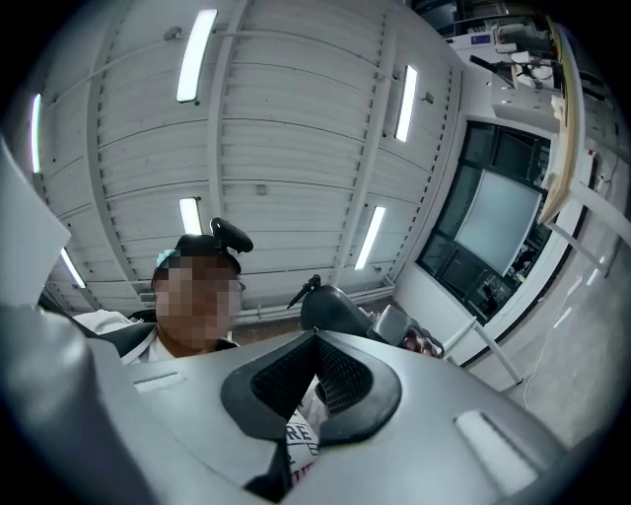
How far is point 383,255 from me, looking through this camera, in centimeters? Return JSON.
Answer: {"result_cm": 340.6}
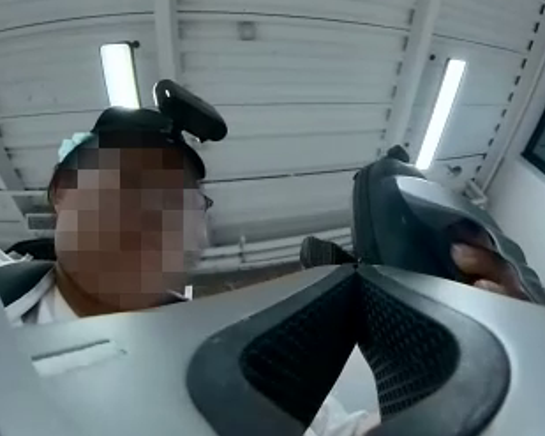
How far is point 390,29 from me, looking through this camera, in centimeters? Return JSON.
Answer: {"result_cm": 169.3}
